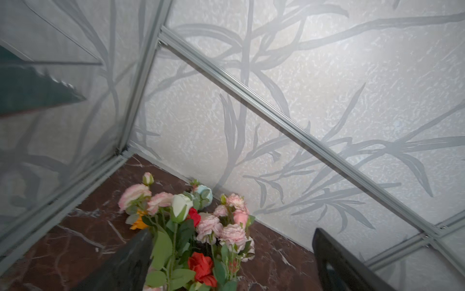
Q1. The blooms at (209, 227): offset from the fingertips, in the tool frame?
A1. The hand-frame displacement from the fingertips to the blooms at (209, 227) is 5.8 centimetres to the left, 30.0 centimetres down and 24.4 centimetres forward.

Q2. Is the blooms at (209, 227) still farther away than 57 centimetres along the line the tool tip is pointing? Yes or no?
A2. No.

